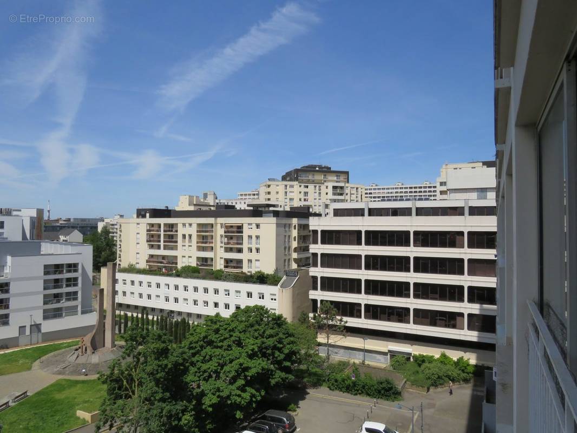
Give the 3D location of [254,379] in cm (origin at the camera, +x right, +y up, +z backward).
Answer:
(-174, -825, -1992)

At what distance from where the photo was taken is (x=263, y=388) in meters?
20.9

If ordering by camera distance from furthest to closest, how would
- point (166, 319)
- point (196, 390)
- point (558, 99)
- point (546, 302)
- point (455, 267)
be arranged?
point (166, 319)
point (455, 267)
point (196, 390)
point (546, 302)
point (558, 99)

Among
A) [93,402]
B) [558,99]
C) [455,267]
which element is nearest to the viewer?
[558,99]

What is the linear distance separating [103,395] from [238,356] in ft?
37.3

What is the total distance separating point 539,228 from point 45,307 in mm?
43532

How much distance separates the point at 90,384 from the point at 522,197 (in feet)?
99.8

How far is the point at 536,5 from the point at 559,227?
5.47 feet

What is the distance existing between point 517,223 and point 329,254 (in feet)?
98.3

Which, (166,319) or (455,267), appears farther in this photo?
(166,319)

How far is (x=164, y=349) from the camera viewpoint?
16406 millimetres

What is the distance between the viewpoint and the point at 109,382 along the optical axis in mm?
15906

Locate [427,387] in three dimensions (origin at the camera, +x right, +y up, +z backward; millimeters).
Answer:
(9082, -11206, -25688)

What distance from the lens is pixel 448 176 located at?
39.6 metres

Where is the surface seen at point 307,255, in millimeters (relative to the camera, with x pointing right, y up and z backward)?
(2538, -5334, -53375)

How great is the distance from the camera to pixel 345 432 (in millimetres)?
20109

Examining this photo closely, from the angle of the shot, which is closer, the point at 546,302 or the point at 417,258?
the point at 546,302

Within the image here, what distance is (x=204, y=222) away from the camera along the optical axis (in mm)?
52406

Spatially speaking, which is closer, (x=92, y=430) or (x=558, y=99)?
(x=558, y=99)

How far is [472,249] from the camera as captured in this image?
28172 millimetres

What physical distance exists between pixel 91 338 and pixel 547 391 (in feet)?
114

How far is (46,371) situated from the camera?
29.3 metres

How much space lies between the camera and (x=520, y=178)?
12.4 ft
